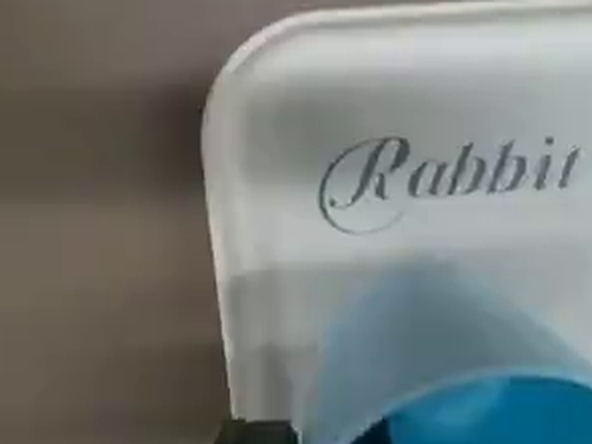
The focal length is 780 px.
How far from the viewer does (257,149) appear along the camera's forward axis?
8.53 inches

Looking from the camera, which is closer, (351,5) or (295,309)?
(351,5)

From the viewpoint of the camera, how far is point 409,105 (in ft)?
0.690

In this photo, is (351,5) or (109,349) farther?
(109,349)

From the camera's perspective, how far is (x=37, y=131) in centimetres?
22.3

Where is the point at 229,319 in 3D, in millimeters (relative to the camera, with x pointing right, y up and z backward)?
(-19, -28, -229)

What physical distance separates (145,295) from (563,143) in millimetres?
128

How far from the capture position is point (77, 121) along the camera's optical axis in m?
0.222

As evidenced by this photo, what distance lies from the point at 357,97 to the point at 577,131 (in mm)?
61

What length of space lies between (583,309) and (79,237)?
0.148 m

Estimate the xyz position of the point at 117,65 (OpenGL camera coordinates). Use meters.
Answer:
(-0.049, 0.043, -0.217)

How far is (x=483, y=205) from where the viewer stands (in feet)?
0.707

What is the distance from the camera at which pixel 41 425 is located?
0.246 meters

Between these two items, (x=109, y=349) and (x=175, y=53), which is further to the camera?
(x=109, y=349)

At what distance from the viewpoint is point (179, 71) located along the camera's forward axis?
0.708 feet

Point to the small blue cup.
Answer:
[511, 433]

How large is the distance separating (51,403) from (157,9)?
0.405ft

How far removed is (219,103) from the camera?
0.212 meters
